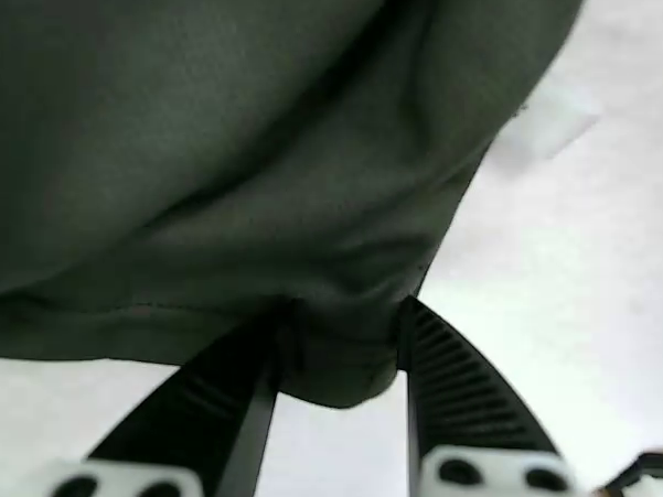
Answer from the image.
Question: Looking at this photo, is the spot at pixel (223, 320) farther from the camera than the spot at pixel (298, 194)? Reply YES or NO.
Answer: YES

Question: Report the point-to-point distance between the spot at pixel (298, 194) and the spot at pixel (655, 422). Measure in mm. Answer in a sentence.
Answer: The straight-line distance between the spot at pixel (298, 194) and the spot at pixel (655, 422) is 140 millimetres.

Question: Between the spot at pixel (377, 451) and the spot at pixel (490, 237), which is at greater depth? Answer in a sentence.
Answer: Of the two, the spot at pixel (377, 451) and the spot at pixel (490, 237), the farther is the spot at pixel (377, 451).

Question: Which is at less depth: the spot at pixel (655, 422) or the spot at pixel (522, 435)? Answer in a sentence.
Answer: Between the spot at pixel (522, 435) and the spot at pixel (655, 422), the nearer to the camera turns out to be the spot at pixel (522, 435).

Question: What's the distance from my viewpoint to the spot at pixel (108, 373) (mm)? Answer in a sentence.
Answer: The camera sees the spot at pixel (108, 373) at a depth of 136 millimetres.

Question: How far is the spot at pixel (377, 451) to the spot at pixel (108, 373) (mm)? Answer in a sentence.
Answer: The spot at pixel (108, 373) lies at a distance from the spot at pixel (377, 451) of about 84 millimetres.

